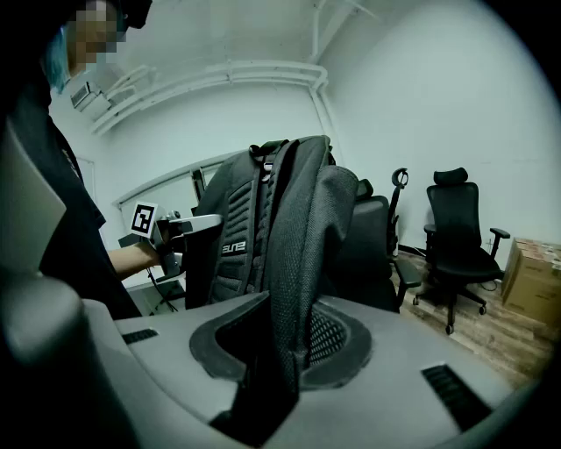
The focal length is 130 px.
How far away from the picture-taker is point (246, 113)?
1.51 metres

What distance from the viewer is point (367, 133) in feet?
4.85

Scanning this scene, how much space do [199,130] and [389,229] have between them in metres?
2.58

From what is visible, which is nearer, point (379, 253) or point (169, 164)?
point (379, 253)

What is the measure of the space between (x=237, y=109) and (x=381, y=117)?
195.2 cm

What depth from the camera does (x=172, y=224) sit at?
8.00 inches

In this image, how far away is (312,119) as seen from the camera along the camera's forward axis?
1.78m

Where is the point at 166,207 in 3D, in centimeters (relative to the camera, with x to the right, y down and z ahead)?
(-157.3, -25.0, 146.2)

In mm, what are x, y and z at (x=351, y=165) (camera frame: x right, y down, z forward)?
(1110, -987, 1923)

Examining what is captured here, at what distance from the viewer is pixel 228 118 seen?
4.775 feet

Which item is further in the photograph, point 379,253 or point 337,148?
point 337,148

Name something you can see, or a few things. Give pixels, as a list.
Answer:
- mesh-padded strap (299,263)

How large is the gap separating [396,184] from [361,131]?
1.16 metres

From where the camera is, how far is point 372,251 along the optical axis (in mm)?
803

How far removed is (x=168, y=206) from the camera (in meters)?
1.47

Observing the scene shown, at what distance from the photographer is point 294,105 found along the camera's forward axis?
5.510 ft

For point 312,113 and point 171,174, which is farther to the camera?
point 312,113

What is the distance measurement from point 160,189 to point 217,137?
105.2 cm
